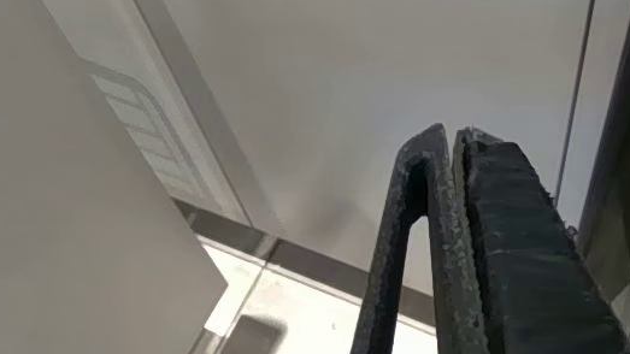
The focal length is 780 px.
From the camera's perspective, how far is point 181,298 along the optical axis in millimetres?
748

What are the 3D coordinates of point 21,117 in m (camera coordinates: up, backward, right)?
(0.036, -0.491, -0.177)

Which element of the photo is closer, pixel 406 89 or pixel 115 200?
pixel 406 89

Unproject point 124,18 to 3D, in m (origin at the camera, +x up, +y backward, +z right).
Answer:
(0.116, -0.585, -0.138)

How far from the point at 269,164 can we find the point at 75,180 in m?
0.180

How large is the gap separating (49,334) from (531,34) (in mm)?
409

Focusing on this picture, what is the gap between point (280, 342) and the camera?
0.869 meters

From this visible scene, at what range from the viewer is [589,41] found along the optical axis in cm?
38.0

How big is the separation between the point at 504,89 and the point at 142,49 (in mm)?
301

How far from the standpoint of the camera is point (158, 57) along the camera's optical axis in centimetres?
61.0

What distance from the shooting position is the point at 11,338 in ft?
1.807

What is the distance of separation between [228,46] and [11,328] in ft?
0.794

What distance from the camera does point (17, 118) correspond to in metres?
0.487

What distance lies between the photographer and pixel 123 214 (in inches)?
24.42

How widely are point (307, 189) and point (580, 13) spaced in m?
0.359

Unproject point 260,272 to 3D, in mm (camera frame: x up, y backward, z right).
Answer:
(-109, -896, -60)

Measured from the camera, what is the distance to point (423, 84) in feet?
1.532

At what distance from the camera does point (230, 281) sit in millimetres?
903

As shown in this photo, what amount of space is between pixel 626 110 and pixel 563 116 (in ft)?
0.118
